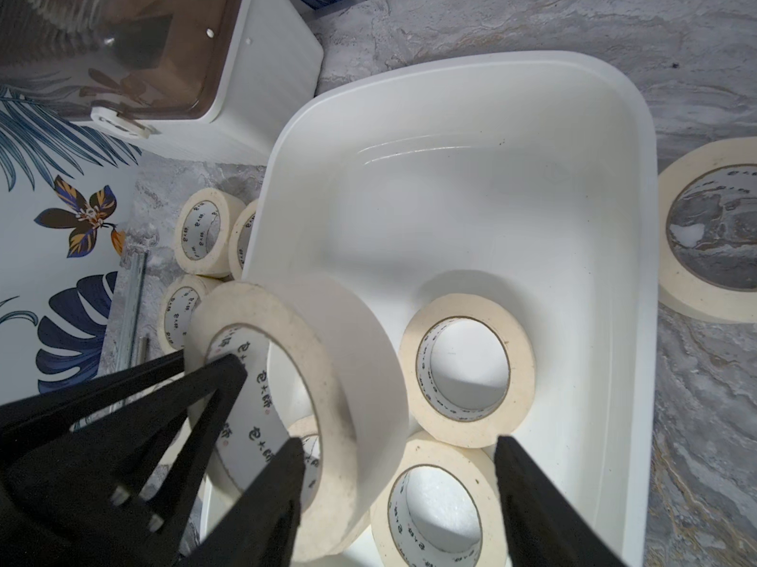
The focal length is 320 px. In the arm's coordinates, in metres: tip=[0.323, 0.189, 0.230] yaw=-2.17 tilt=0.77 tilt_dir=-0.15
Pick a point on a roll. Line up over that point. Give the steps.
Roll: pixel (740, 177)
Spot straight below the gripper: (497, 387)
Gap right in the image ≈ 0.183 m
Gap up in the image ≈ 0.148 m
Image right, in the arm's axes = (cos(yaw), sin(yaw)) = (cos(-2.17), sin(-2.17)) = (-0.564, -0.826)
Image up, in the arm's axes = (-sin(yaw), cos(yaw)) = (0.826, -0.564)
Move = gap right * image right + gap up * image up = 0.183 * (-0.564, -0.826) + 0.148 * (0.826, -0.564) = (0.019, -0.235) m
Target = tip + move = (0.323, 0.189) + (0.019, -0.235) = (0.342, -0.046) m
Length of the move = sqrt(0.019^2 + (-0.235)^2) = 0.236 m
Lined up to begin with (within 0.02 m)? 0.236 >= 0.02, so no
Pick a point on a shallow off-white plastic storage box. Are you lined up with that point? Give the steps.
Shallow off-white plastic storage box: pixel (470, 173)
Spot straight below the gripper: (497, 387)
Gap right in the image ≈ -0.017 m
Gap up in the image ≈ 0.198 m
Image right, in the arm's axes = (cos(yaw), sin(yaw)) = (cos(-2.17), sin(-2.17)) = (-0.564, -0.826)
Image up, in the arm's axes = (-sin(yaw), cos(yaw)) = (0.826, -0.564)
Move = gap right * image right + gap up * image up = -0.017 * (-0.564, -0.826) + 0.198 * (0.826, -0.564) = (0.173, -0.098) m
Target = tip + move = (0.323, 0.189) + (0.173, -0.098) = (0.496, 0.091) m
Length of the move = sqrt(0.173^2 + (-0.098)^2) = 0.199 m
Lined up (within 0.02 m)? 0.199 >= 0.02, so no
